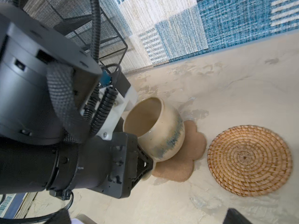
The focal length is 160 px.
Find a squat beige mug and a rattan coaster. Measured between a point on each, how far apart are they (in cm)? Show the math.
Squat beige mug: at (156, 129), depth ≈ 23.2 cm
Rattan coaster: at (249, 161), depth ≈ 23.2 cm
Offset across the image ≈ 14.2 cm
Depth offset = 23.2 - 23.2 = 0.0 cm
Total distance = √(offset across the image² + depth offset²) = √(14.2² + 0.0²) = 14.2 cm
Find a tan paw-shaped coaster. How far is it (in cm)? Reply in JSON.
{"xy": [187, 158], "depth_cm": 28.6}
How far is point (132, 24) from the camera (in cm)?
49.2
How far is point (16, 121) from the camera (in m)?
0.091
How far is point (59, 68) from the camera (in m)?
0.082
